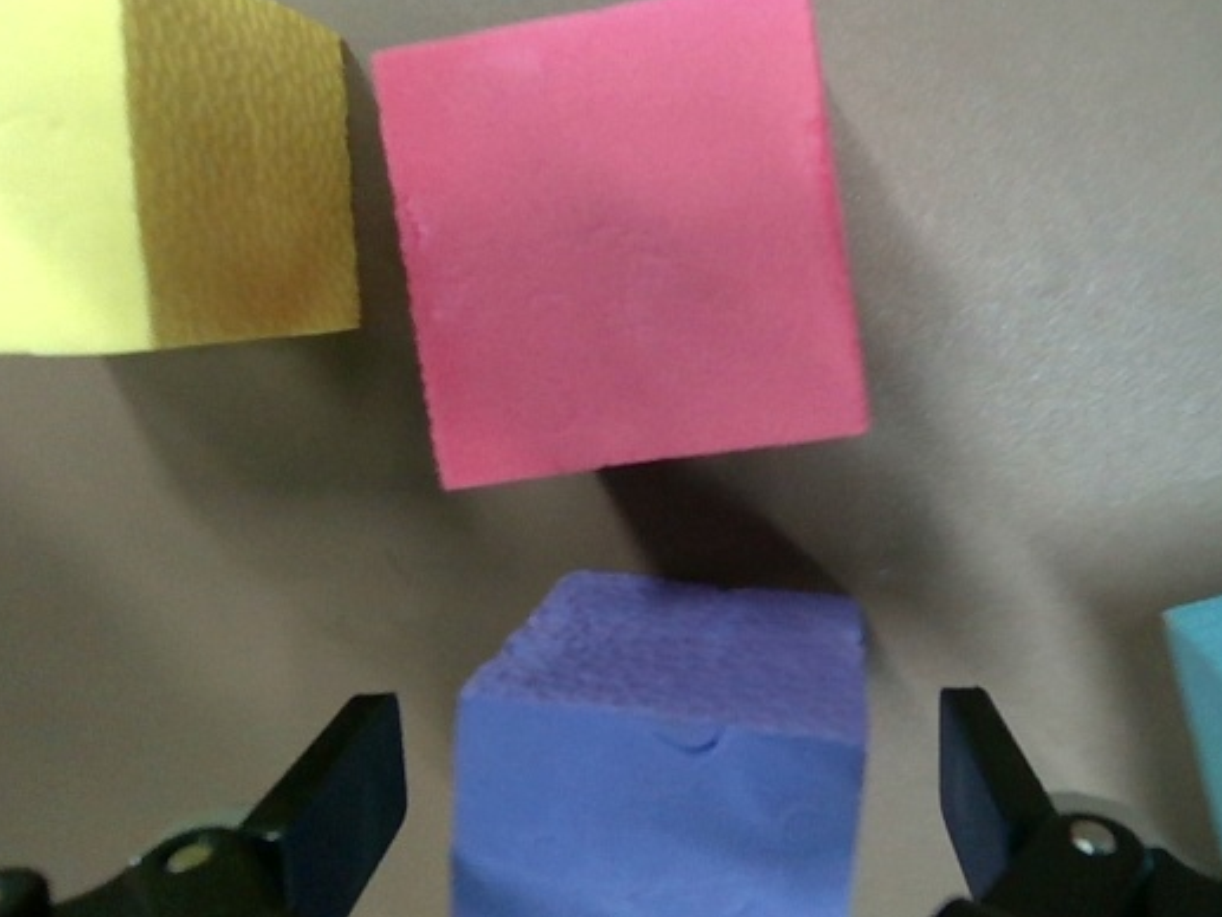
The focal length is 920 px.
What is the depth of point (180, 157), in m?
0.136
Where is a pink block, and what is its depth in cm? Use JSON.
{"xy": [620, 225], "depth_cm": 11.8}
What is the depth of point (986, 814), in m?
0.121
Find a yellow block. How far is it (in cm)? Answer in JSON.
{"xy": [164, 154], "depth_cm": 13.3}
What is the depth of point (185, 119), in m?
0.138
